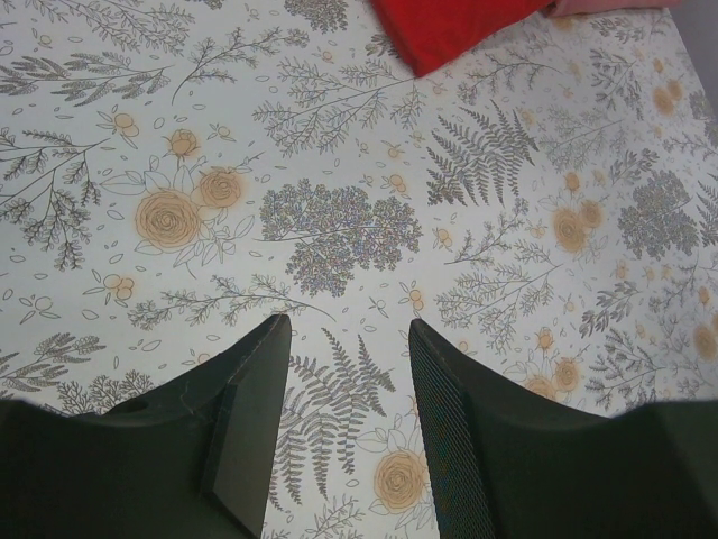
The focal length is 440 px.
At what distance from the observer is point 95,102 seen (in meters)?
0.281

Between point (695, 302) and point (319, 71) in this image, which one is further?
point (695, 302)

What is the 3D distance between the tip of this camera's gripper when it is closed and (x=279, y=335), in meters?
0.027

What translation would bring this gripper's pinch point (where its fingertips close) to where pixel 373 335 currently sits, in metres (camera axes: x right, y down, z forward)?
(0.018, 0.027, 0.175)

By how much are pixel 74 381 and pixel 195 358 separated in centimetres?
6.6

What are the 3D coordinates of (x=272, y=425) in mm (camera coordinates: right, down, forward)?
(-21, 41, 120)

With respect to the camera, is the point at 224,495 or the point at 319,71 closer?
the point at 224,495

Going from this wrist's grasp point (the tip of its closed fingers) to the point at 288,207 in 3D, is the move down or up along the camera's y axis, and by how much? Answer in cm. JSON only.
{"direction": "up", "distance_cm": 6.6}

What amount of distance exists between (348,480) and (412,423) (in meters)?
0.061

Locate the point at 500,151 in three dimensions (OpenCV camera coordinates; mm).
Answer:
(144, -117, 418)

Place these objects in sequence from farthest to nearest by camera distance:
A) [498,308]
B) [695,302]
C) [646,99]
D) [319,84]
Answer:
[646,99] > [695,302] > [498,308] > [319,84]

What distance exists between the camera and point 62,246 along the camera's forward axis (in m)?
0.256

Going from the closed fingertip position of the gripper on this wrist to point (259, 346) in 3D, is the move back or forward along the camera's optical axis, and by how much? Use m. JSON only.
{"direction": "back", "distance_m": 0.039}

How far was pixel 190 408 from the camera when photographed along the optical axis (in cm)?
7.3

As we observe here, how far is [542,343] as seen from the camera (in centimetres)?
38.8

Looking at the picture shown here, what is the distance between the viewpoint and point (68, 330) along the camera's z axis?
0.249 meters

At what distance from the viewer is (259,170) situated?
0.316 meters

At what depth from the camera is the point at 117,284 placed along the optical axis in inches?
10.39

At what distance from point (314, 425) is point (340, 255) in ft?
0.395

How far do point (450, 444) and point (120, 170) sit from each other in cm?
27.3

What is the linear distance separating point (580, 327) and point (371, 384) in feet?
0.737

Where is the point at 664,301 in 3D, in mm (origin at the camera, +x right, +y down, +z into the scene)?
(340, 30, 471)

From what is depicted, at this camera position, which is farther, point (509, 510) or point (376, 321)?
point (376, 321)

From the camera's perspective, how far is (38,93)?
0.881 feet

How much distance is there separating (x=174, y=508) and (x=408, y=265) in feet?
0.983

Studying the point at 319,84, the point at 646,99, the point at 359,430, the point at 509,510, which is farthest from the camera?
the point at 646,99

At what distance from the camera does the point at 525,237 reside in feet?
1.336
